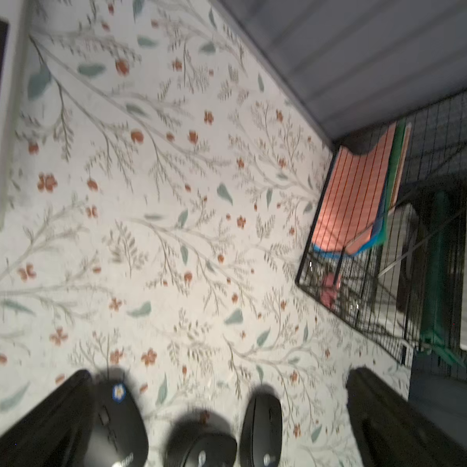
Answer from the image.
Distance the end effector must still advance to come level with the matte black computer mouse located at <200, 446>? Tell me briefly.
Roughly 0.094 metres.
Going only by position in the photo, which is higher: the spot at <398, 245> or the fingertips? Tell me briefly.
In the photo, the spot at <398, 245> appears higher than the fingertips.
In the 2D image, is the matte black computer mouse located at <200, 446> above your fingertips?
No.
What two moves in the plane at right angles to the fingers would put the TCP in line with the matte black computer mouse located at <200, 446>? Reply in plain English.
0.021 metres left and 0.234 metres down to line up with the matte black computer mouse located at <200, 446>.
